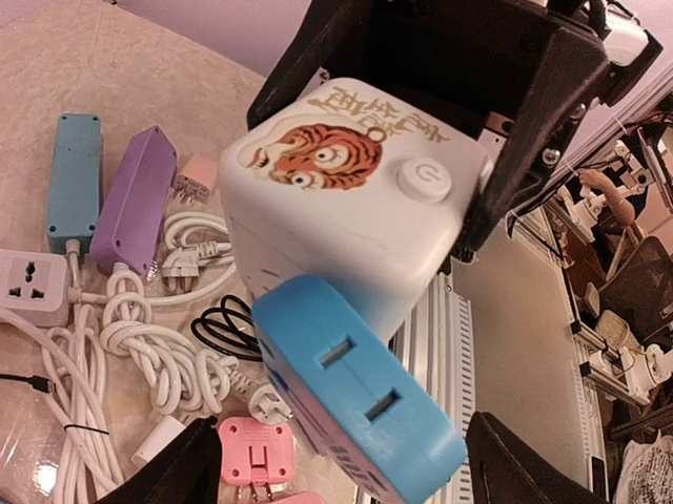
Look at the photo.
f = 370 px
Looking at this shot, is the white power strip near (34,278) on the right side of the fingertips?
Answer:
no
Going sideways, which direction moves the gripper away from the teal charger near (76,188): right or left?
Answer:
right
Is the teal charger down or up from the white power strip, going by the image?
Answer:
up
